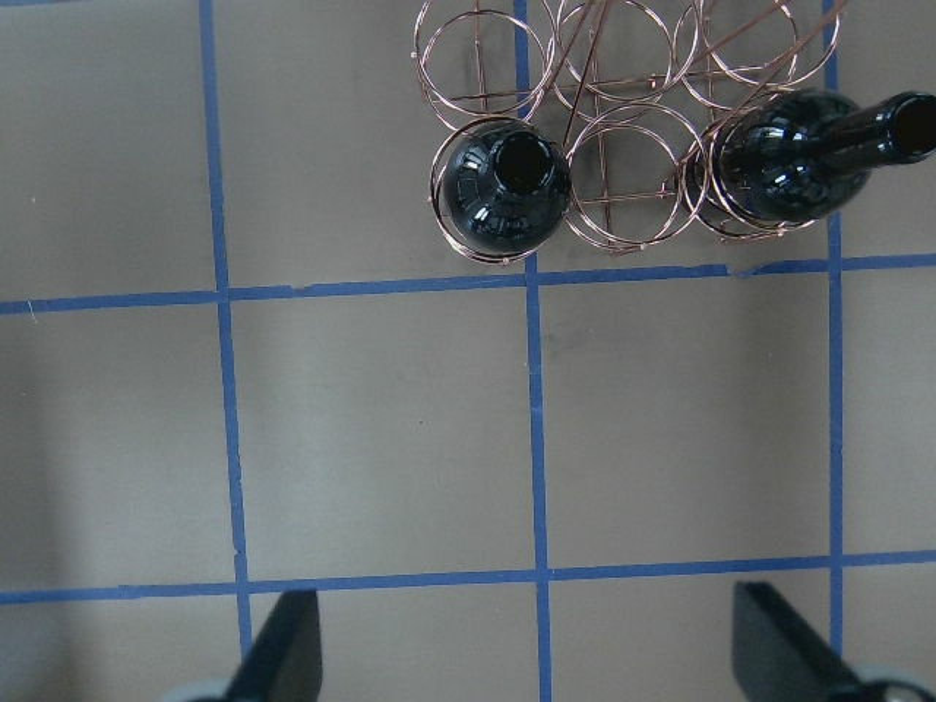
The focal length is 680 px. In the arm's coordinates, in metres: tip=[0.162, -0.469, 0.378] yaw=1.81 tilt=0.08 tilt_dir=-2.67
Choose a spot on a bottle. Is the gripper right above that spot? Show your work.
Bottle: pixel (505, 183)
Spot straight below the gripper: (497, 416)
Offset right in the picture ≈ 0.001 m
Offset up in the picture ≈ 0.125 m
Picture right, in the arm's axes = (cos(yaw), sin(yaw)) = (cos(1.81), sin(1.81)) = (-0.237, 0.972)
Picture up, in the arm's axes = (-sin(yaw), cos(yaw)) = (-0.972, -0.237)
Move = offset right * picture right + offset up * picture up = 0.001 * (-0.237, 0.972) + 0.125 * (-0.972, -0.237) = (-0.122, -0.029) m
Goal = tip + move = (0.162, -0.469) + (-0.122, -0.029) = (0.040, -0.498) m
Length of the move = sqrt((-0.122)^2 + (-0.029)^2) = 0.125 m
Lined up (within 0.02 m)? 0.125 >= 0.02, so no
